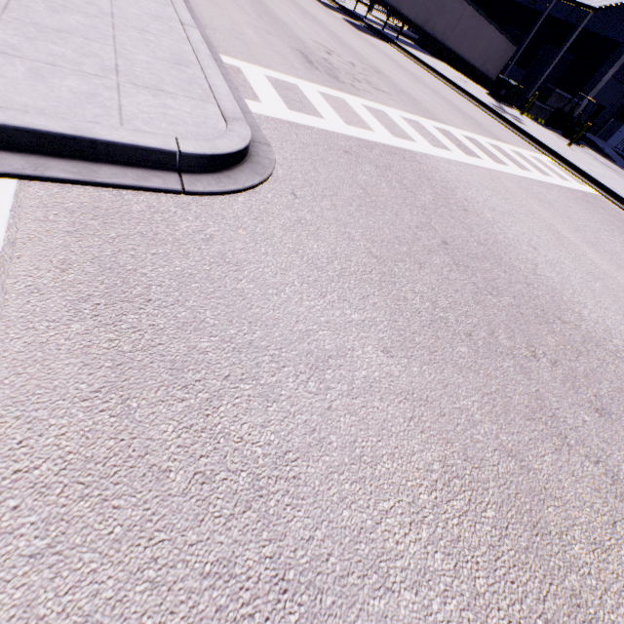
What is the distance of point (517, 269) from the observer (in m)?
5.18

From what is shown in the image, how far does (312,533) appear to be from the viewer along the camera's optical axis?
183 cm

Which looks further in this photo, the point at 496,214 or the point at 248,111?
the point at 496,214

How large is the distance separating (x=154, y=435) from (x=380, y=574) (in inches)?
61.4

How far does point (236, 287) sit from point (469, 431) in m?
2.41

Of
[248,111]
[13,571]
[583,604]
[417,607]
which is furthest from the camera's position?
[248,111]

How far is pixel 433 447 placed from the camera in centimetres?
248

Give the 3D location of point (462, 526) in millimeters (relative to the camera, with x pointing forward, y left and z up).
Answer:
(2158, -1042, -1480)

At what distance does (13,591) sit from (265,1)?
2060 centimetres

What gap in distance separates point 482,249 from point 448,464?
4.00 metres

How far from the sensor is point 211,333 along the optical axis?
96.0 inches

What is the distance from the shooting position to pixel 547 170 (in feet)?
39.1

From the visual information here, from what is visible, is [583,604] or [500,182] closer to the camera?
[583,604]

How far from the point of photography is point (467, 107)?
15.2 metres

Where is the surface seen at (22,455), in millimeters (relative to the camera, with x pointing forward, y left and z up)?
(1609, 1491, -742)

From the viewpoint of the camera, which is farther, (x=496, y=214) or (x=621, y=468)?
(x=496, y=214)

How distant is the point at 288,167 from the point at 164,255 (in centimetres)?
271

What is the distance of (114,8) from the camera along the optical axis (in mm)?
5742

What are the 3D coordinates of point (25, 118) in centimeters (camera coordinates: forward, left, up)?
(286, 262, 177)

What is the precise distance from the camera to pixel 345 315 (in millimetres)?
3086

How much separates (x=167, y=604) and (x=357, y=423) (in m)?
1.47

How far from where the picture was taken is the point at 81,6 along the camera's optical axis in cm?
522

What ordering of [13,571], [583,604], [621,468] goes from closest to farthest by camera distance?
1. [13,571]
2. [583,604]
3. [621,468]
